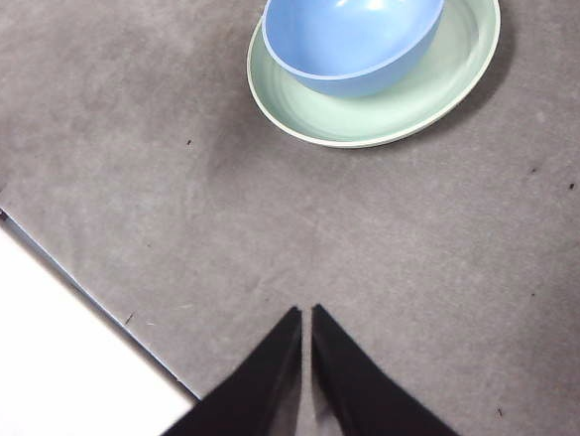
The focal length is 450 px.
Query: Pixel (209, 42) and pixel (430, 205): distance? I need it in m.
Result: 0.276
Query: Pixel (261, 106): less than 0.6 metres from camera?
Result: yes
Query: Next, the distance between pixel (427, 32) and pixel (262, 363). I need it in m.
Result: 0.267
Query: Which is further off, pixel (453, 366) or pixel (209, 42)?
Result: pixel (209, 42)
